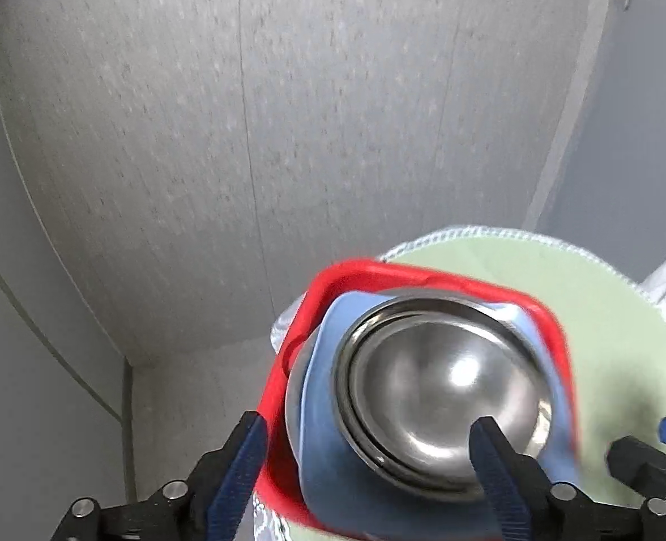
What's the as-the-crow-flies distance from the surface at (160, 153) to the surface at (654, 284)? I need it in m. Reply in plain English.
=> roughly 1.427 m
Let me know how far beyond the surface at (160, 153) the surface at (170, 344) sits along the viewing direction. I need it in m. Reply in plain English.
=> It's 0.452 m farther away.
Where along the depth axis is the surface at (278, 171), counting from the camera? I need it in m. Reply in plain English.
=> 0.898 m from the camera.
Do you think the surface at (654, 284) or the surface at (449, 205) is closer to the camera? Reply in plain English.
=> The closer one is the surface at (654, 284).
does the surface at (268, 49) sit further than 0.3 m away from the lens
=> yes
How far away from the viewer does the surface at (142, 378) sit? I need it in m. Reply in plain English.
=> I'd estimate 1.283 m.
